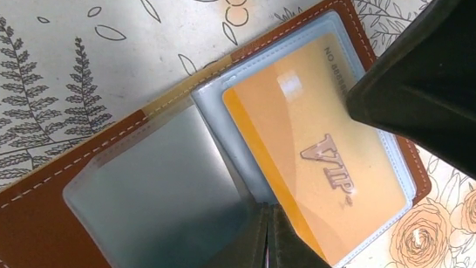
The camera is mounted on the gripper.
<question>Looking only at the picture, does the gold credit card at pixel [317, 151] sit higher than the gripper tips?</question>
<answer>yes</answer>
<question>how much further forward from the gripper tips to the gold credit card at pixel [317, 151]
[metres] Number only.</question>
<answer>0.018</answer>
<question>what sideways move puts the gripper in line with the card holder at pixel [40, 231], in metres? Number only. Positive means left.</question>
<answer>0.075</answer>
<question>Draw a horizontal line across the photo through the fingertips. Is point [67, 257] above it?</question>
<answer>no</answer>
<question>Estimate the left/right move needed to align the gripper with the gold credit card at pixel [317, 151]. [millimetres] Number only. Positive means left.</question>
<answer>-19</answer>
